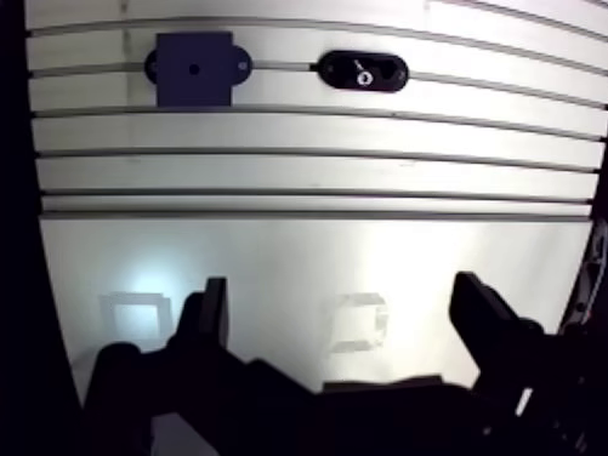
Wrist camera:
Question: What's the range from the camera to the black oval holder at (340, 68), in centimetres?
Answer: I'd say 49.8 cm.

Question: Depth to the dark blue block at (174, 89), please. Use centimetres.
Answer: That's 42.7 cm.

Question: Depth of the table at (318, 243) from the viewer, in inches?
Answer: 22.9 in.

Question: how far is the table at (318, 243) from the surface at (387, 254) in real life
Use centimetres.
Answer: Approximately 9.4 cm.

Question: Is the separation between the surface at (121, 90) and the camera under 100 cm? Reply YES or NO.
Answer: YES

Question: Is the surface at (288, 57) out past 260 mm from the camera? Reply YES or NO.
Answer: YES

